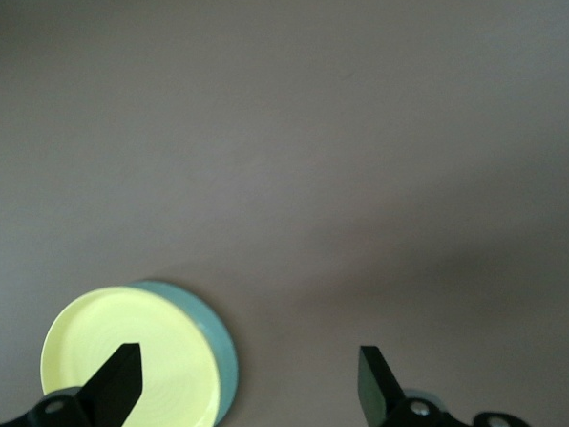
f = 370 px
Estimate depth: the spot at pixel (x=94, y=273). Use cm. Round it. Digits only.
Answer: 39
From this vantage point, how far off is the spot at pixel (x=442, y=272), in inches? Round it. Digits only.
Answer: 13
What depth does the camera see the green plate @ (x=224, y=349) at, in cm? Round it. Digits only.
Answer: 35
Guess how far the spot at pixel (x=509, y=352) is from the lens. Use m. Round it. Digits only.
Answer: 0.33
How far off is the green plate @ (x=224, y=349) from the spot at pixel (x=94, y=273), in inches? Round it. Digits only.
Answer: 6
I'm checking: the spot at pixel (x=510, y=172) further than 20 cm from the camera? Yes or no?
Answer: yes
